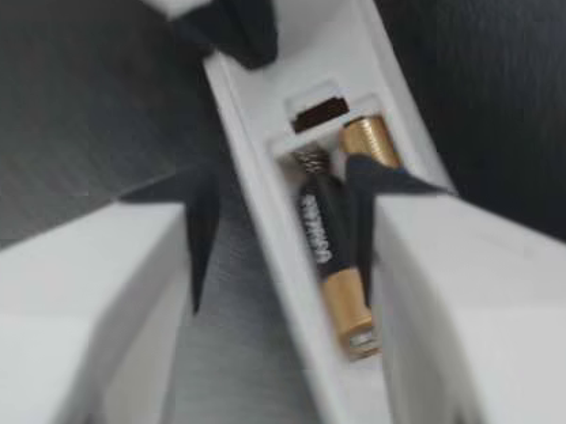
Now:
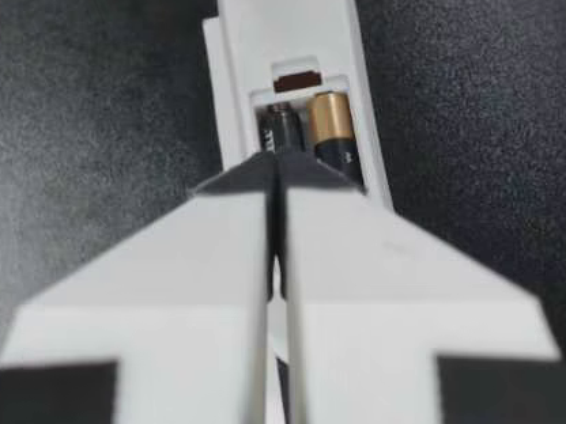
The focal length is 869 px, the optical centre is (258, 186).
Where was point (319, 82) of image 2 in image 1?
[345, 109]
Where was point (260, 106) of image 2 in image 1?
[282, 155]
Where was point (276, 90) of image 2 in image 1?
[296, 131]
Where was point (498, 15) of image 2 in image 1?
out of view
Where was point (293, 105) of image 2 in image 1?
[322, 144]
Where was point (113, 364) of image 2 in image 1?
on the gripper
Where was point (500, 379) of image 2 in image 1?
on the gripper
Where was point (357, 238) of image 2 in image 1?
moved
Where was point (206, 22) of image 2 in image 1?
[209, 65]
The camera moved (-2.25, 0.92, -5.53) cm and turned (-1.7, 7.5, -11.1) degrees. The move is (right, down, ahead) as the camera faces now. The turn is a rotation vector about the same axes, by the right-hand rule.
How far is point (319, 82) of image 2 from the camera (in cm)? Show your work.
In image 1: (345, 109)
Lens distortion: small
Without the rotation = (345, 109) rotated by (1.7, -7.5, 11.1) degrees = (247, 91)
Shift in x = 247 − 319 = -72 px
Pixels from centre = 247 − 258 = -11 px
Depth = (focal length × move right − pixels from centre × move ahead) / shift = (869 × (-2.25) − (-11) × (-5.53)) / (-72) = (-1955.25 − 60.83) / (-72) = -2016.08 / (-72) = 28.0 cm
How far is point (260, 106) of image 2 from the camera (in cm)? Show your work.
In image 1: (282, 155)
Lens distortion: small
Without the rotation = (282, 155) rotated by (1.7, -7.5, 11.1) degrees = (177, 123)
Shift in x = 177 − 260 = -83 px
Pixels from centre = 177 − 258 = -81 px
Depth = (focal length × move right − pixels from centre × move ahead) / shift = (869 × (-2.25) − (-81) × (-5.53)) / (-83) = (-1955.25 − 447.93) / (-83) = -2403.18 / (-83) = 29.0 cm
